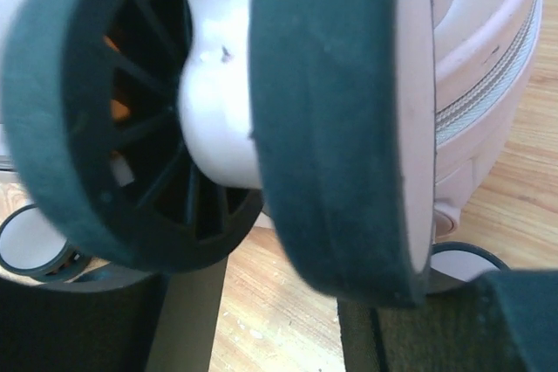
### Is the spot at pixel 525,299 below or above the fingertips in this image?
below

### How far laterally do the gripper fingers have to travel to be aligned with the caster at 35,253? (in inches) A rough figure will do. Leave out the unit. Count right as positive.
-7

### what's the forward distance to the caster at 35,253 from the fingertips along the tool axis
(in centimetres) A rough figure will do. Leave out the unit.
4

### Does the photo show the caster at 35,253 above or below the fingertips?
below

